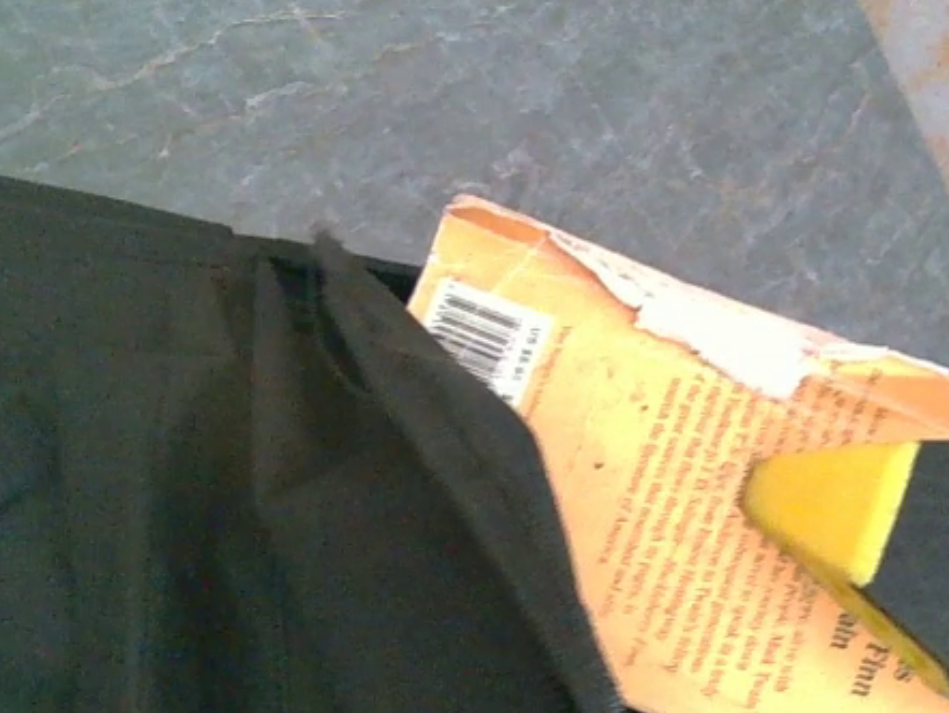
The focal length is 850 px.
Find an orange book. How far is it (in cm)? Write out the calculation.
Position in the image: (653, 383)
Endpoints: (643, 708), (785, 319)
Size in the image = √((785 − 643)² + (708 − 319)²) = 414 px
Physical size ≈ 10.1 cm
Depth = focal length × physical size ÷ size in the image = 850 × 10.1 ÷ 414 = 20.7 cm
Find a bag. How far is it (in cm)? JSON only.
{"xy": [198, 525], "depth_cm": 26.9}
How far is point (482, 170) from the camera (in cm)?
46.5
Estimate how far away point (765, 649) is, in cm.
20.1
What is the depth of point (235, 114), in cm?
41.5
